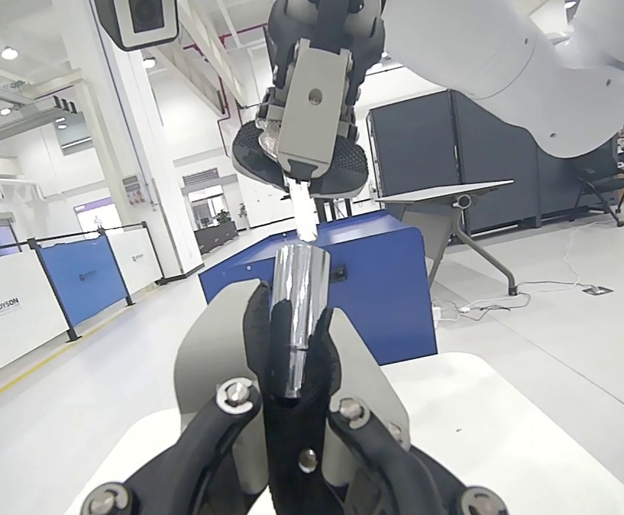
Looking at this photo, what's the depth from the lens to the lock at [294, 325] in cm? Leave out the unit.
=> 11.8
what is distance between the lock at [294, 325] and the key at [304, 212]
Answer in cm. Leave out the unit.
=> 5.1
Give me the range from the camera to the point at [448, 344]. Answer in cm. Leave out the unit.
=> 197.5
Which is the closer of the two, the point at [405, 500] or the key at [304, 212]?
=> point at [405, 500]
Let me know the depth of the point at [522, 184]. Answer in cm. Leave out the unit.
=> 412.1
